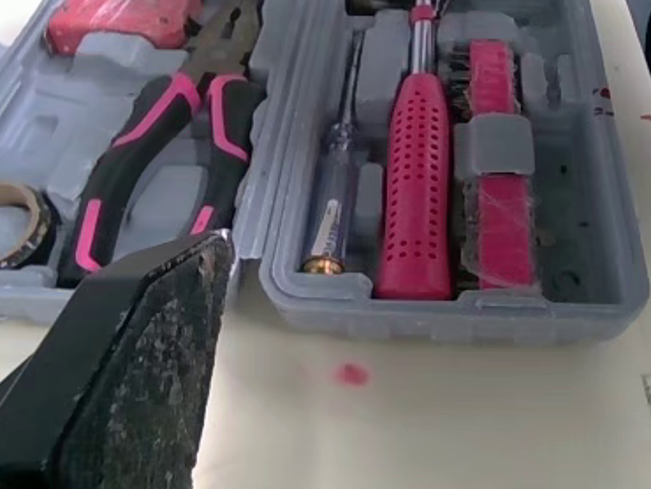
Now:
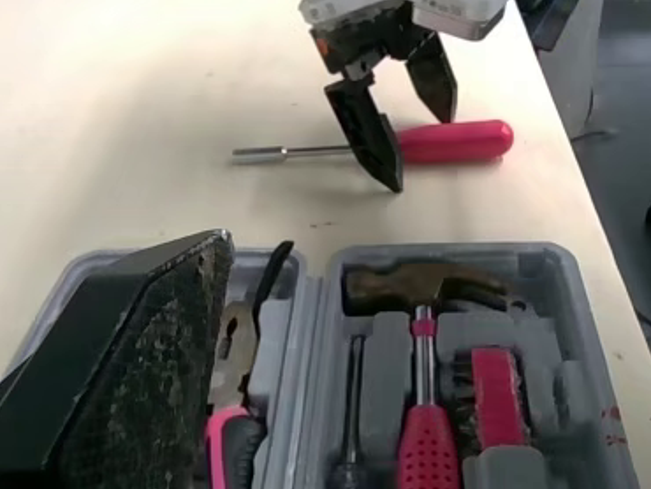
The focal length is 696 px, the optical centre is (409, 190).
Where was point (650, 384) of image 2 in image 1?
[644, 91]
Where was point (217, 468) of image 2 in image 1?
[217, 119]
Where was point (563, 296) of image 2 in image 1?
[567, 5]
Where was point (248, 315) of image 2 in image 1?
[252, 7]
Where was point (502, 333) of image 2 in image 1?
[502, 31]
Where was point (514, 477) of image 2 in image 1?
[502, 137]
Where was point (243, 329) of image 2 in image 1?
[246, 17]
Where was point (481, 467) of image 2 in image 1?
[470, 128]
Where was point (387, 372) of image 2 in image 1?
[386, 54]
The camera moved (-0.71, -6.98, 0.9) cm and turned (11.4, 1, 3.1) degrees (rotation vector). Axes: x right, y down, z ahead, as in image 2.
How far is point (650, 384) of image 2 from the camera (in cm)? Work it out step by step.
In image 1: (644, 91)
Lens distortion: small
With the camera's turn undone = (644, 91) rotated by (-11.4, -1, -3.1) degrees = (626, 218)
Disparity in y = 218 − 384 = -166 px
Pixels from centre = 218 − 190 = 28 px
Depth = (focal length × move down − pixels from centre × move ahead) / disparity = (696 × (-6.98) − 28 × 0.9) / (-166) = (-4858.08 − 25.2) / (-166) = -4883.28 / (-166) = 29.4 cm
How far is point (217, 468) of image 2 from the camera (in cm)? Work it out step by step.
In image 1: (217, 119)
Lens distortion: small
With the camera's turn undone = (217, 119) rotated by (-11.4, -1, -3.1) degrees = (204, 269)
Disparity in y = 269 − 468 = -199 px
Pixels from centre = 269 − 190 = 79 px
Depth = (focal length × move down − pixels from centre × move ahead) / disparity = (696 × (-6.98) − 79 × 0.9) / (-199) = (-4858.08 − 71.1) / (-199) = -4929.18 / (-199) = 24.8 cm
